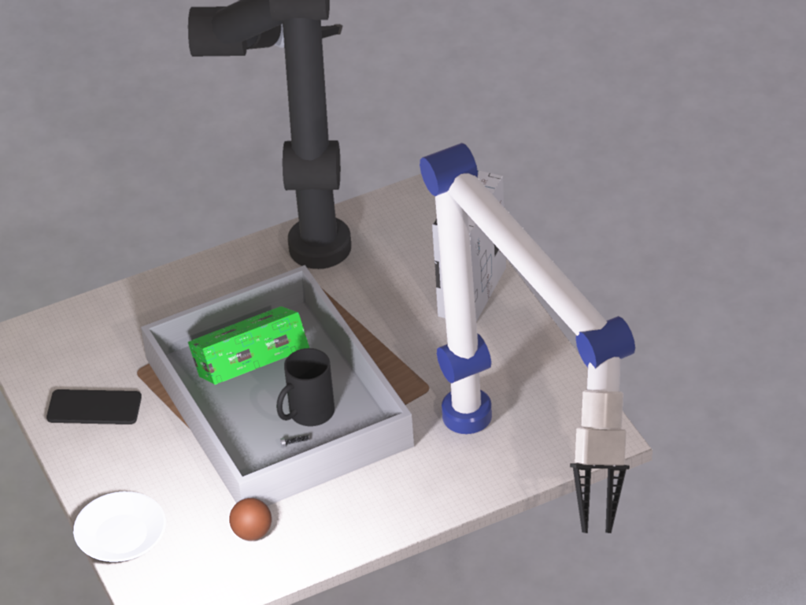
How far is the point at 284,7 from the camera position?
4206 mm

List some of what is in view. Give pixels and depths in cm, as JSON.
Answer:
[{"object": "box", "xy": [248, 344], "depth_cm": 424.3}, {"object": "plate", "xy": [120, 526], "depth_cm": 408.8}]

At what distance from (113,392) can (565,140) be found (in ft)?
5.704

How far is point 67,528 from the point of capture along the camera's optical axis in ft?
16.371

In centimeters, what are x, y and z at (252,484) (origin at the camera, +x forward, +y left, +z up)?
(405.7, 23.5, -28.2)

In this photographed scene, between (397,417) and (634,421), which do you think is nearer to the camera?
(397,417)

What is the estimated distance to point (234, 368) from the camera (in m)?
4.239

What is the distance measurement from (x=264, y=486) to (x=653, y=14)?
2331mm

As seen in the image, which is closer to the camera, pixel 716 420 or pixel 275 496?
pixel 275 496

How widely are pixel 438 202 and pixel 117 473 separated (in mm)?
718

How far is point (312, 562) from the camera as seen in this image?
4.018 metres

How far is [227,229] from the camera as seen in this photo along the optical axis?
5584mm

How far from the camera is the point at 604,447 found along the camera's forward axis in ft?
12.569

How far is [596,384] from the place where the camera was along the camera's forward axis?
3828 mm

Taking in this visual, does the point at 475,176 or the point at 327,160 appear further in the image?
the point at 327,160

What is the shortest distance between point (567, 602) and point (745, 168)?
1268mm

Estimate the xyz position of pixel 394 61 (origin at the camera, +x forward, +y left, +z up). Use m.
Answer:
(5.971, 0.019, 0.553)

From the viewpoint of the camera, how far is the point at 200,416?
4.151 meters
